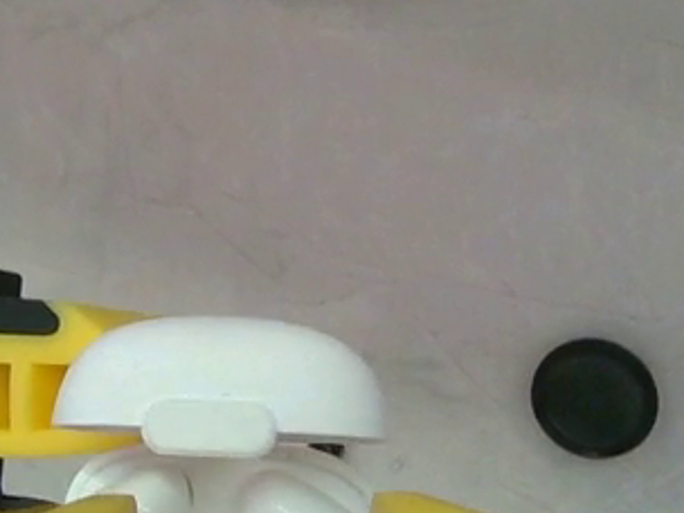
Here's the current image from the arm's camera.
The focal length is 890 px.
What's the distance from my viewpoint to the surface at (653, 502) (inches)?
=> 15.1 in
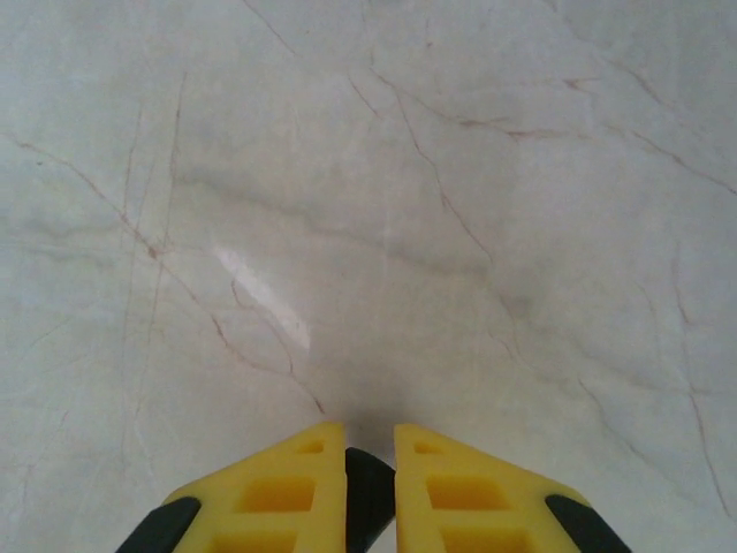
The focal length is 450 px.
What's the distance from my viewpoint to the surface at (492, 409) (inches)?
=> 3.8 in
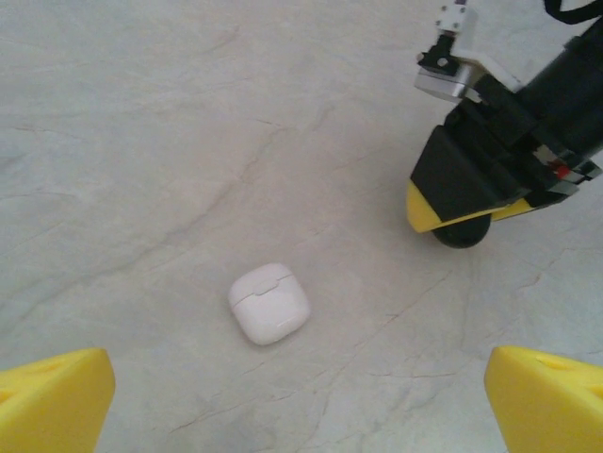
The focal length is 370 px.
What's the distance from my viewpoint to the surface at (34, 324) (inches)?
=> 8.5 in
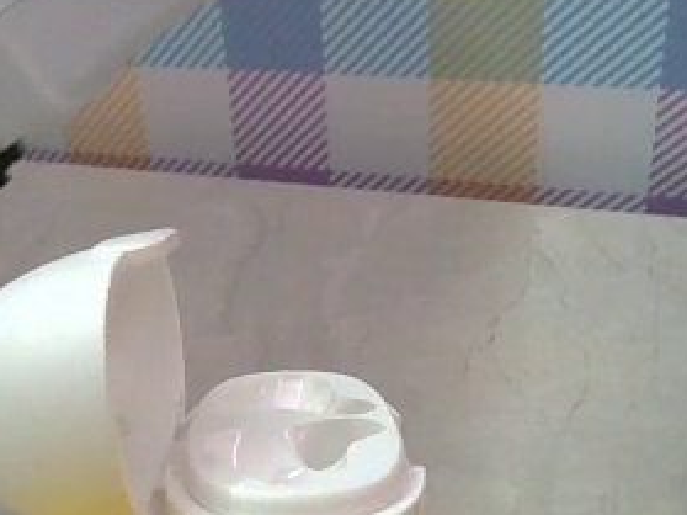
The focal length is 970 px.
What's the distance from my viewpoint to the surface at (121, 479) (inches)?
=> 2.8 in
